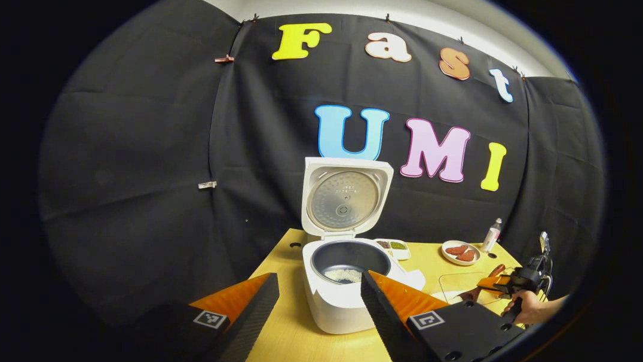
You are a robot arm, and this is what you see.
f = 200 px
Checking: how far is the white rice cooker near (340, 310) from the point at (415, 281) (centimeters)?
16.1 centimeters
i need the depth for the white rice cooker near (340, 310)
In centimeters, please.
26.1 centimeters
What's the depth of the point at (311, 221) in this frame (centimeters)?
51.8 centimeters
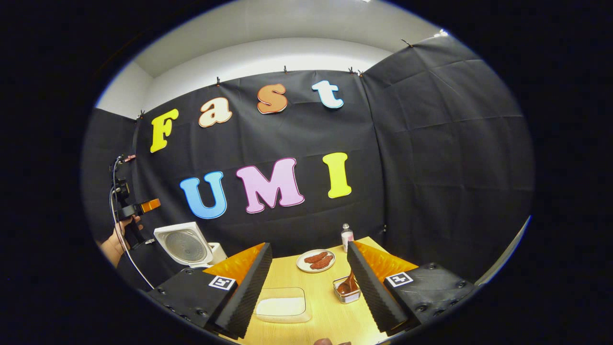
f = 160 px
Checking: how far is the point at (413, 185) from the point at (363, 68) (centimeters)?
127.2 centimeters
i need the depth for the point at (289, 278)
In centimeters, please.
56.0 centimeters
What's the depth of the point at (363, 68) in this frame (centimeters)?
104.8 centimeters
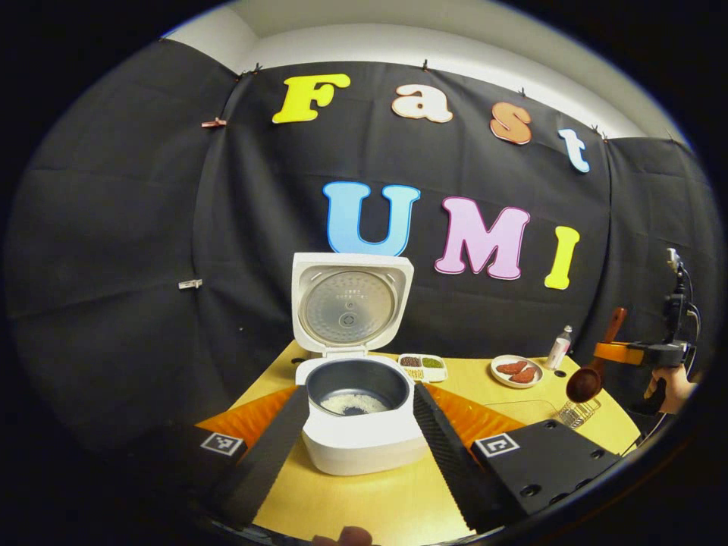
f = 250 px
Checking: how far is the point at (318, 206) from the white rice cooker near (363, 425) (centimeters)?
72.9 centimeters
i need the depth for the point at (283, 212)
In centimeters, please.
79.8 centimeters
What's the depth of the point at (481, 387) in this frame (centimeters)?
60.9 centimeters
